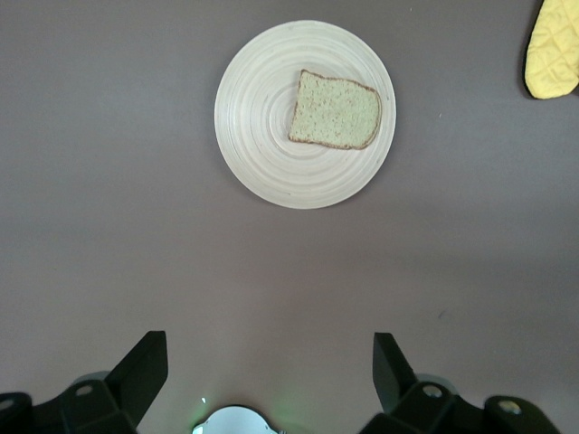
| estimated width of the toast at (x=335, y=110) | 14.3 cm |
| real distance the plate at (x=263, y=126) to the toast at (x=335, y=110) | 12.6 cm |
